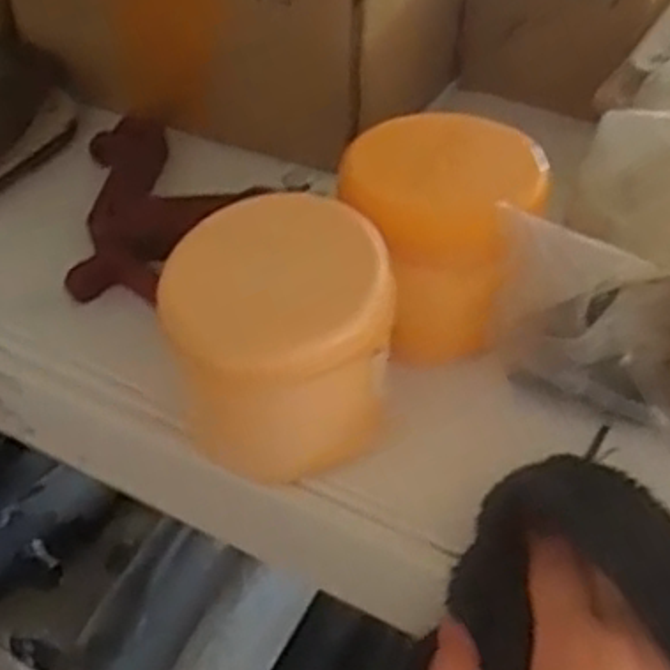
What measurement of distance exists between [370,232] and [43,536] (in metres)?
0.49

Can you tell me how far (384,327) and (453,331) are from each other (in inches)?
2.64

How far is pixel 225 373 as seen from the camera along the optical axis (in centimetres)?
36.2

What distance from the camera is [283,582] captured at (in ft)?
2.51

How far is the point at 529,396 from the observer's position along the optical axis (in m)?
0.44

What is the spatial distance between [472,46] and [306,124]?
12.2 centimetres

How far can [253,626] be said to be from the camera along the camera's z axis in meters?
0.76

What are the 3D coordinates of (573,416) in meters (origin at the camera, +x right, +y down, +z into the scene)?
(0.097, 0.033, 0.434)

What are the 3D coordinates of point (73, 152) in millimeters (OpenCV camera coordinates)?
(-143, -99, 567)

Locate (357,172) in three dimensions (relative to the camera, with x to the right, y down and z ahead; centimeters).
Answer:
(0.9, -6.6, 42.8)

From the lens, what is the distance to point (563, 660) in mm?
337

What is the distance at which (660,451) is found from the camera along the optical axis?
1.400ft

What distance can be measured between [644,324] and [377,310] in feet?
0.37

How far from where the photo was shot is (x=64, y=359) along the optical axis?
46.3cm

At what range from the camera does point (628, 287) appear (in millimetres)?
405

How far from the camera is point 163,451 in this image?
441 mm
